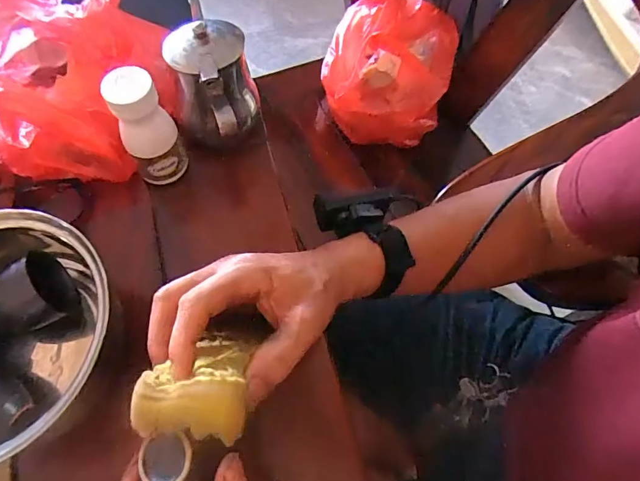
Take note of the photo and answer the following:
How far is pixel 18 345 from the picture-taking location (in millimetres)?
300

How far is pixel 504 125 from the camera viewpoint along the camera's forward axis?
4.159 ft

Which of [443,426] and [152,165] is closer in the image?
[152,165]

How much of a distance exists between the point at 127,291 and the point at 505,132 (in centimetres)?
118.1

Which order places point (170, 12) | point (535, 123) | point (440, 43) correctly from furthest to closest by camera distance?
point (535, 123) > point (170, 12) > point (440, 43)

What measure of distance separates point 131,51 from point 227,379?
339 mm

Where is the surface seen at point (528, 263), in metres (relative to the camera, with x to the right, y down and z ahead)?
(0.191, 0.020, 0.401)

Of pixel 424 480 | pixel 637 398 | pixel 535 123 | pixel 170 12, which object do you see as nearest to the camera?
pixel 637 398

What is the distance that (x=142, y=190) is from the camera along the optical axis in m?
0.415

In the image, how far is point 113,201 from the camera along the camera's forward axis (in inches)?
16.09

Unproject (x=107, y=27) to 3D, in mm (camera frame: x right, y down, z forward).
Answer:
(-200, -200, 382)

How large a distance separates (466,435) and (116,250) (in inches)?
16.80

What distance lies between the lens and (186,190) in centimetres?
45.2

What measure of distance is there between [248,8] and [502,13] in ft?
2.800

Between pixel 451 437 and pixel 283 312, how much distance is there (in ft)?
1.058

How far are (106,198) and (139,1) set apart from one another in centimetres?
72.0

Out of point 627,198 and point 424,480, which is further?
point 424,480

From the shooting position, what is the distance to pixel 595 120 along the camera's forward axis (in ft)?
1.627

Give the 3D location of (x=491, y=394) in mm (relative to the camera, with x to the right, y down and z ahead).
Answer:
(190, 171, 491)

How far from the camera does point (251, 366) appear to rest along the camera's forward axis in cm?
26.2

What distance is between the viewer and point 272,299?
0.284 metres

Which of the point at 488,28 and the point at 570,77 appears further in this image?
the point at 570,77

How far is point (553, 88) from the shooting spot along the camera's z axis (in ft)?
4.229
